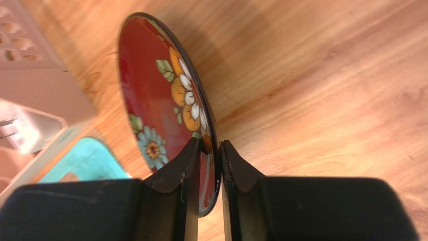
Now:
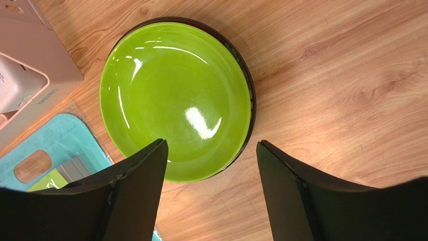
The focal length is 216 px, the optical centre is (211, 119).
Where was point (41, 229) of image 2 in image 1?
on the gripper
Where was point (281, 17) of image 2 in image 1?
[296, 17]
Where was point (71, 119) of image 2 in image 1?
[93, 143]
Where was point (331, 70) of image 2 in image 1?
[363, 70]
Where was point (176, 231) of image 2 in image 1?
out of view
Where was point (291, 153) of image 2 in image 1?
[320, 167]
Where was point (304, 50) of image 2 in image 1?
[327, 50]
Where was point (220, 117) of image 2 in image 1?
moved
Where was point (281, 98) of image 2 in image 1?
[305, 107]
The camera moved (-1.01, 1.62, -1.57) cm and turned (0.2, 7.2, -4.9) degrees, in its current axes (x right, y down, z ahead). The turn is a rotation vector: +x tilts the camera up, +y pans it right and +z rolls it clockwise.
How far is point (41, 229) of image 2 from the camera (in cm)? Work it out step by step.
Match in image 1: it moves with the camera, so can't triangulate
Depth by eye ≈ 4.7 cm
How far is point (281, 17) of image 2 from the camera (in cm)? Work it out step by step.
Match in image 1: (296, 17)
Lens distortion: small
Corrected for the turn = (296, 17) rotated by (-0.2, -7.2, 4.9) degrees = (274, 28)
Disparity in y = 28 - 17 = 11 px
Pixels from centre = 28 - 119 = -91 px
Depth = (focal length × move down - pixels from centre × move ahead) / disparity = (216 × 1.62 - (-91) × (-1.57)) / 11 = (349.92 - 142.87) / 11 = 207.05 / 11 = 18.8 cm
